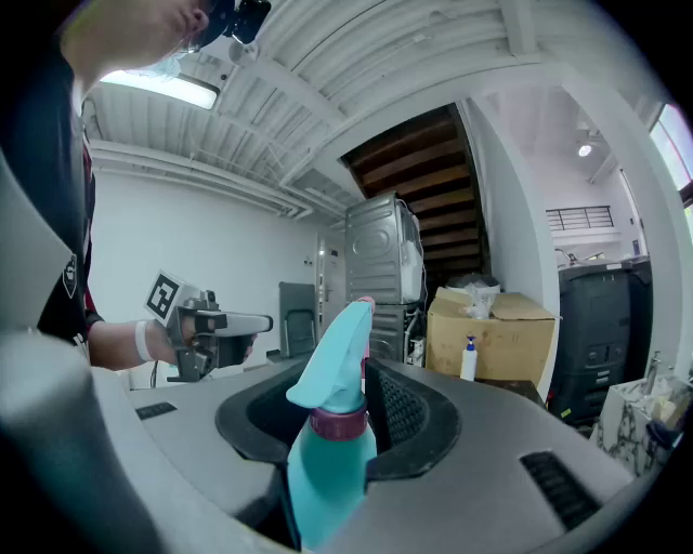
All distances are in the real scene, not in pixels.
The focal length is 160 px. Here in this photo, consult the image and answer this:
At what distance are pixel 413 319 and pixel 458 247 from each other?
1.701 metres

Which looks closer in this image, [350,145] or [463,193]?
[350,145]

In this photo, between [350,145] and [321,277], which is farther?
[321,277]

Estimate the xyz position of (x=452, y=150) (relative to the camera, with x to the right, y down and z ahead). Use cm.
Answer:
(103.1, -123.0, 118.9)

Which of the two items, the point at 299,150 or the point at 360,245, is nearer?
the point at 360,245

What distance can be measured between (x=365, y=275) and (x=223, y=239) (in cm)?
188.3

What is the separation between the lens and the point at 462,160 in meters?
1.267

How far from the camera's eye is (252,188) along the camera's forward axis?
71.24 inches

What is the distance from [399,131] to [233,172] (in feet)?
6.987

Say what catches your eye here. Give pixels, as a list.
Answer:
- teal spray bottle [326,476]

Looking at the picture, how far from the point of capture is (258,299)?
2.079 m

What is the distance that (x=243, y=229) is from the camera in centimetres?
200.6

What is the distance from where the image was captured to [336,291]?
10.176 ft

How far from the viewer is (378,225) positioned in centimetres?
119.6

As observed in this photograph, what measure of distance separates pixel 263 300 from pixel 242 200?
147.8cm

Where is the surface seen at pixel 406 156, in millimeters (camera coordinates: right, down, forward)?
(654, -1308, 1474)

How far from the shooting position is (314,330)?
250.1cm

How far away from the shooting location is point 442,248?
2.225m
